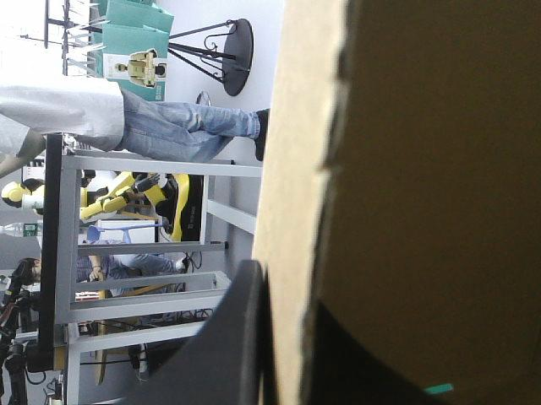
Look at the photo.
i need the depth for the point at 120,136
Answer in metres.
1.852 m
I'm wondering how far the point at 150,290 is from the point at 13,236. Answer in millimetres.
1312 mm
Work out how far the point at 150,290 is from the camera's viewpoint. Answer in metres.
3.026 m
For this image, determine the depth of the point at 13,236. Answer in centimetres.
186.7 cm
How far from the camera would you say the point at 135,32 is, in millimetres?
2181 mm
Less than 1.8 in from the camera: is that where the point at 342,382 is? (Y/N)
N
